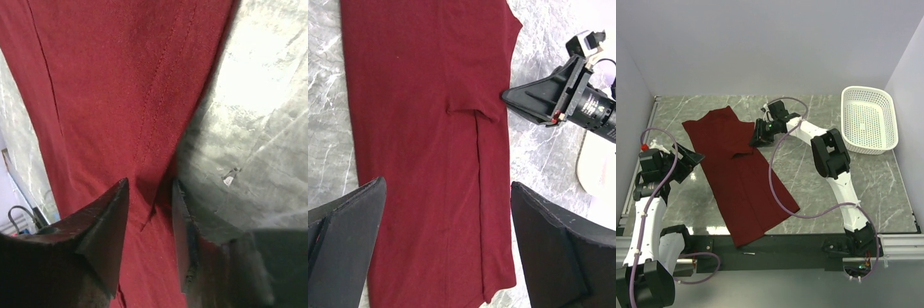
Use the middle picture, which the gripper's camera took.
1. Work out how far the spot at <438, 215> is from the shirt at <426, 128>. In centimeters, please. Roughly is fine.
~12 centimeters
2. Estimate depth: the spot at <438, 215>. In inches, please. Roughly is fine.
~13 inches
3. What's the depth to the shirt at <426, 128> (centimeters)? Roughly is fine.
~30 centimeters
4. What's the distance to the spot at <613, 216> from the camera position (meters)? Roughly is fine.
~0.82 meters
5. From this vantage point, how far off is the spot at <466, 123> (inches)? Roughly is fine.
~14 inches
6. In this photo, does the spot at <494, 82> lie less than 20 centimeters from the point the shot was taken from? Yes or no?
no
